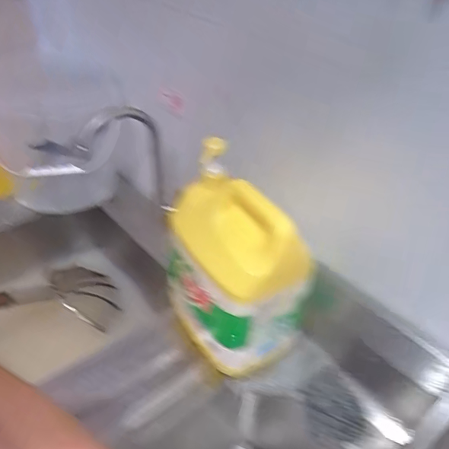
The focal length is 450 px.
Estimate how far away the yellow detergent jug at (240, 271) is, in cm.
63.5
